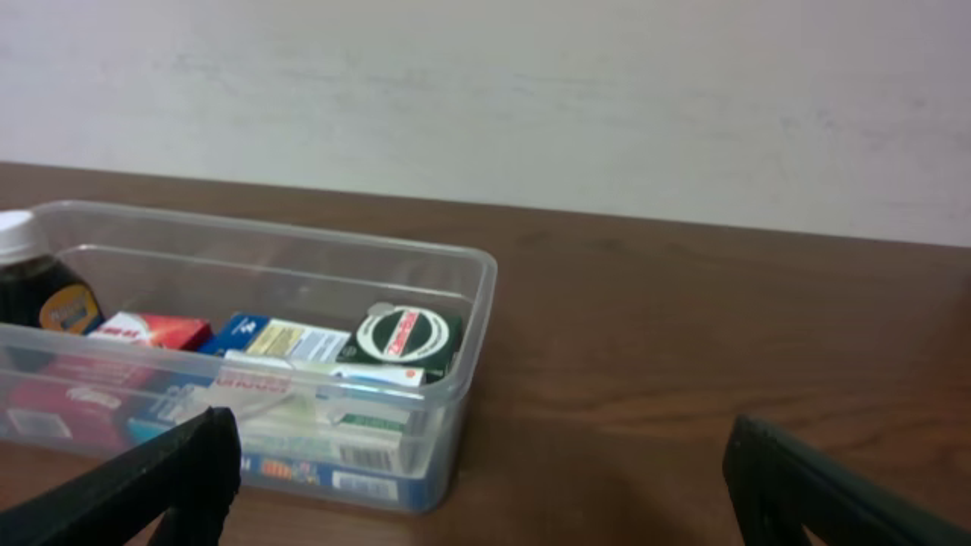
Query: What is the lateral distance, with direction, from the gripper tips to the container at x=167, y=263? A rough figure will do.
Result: Close to 23 centimeters left.
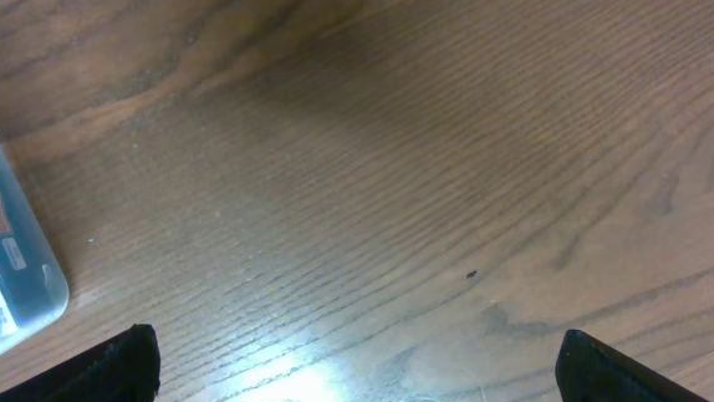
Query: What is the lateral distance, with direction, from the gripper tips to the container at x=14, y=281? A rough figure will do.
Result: Close to 16 centimeters left.
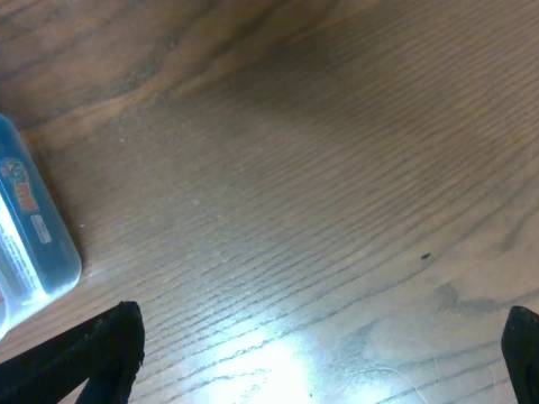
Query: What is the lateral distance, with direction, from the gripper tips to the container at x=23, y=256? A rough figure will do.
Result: Close to 15 centimeters left.
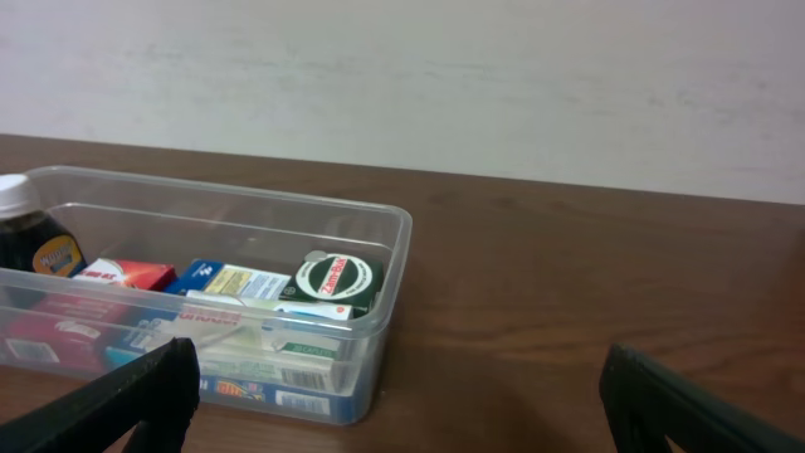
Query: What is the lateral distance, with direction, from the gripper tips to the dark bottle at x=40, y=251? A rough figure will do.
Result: Close to 26 centimeters left.
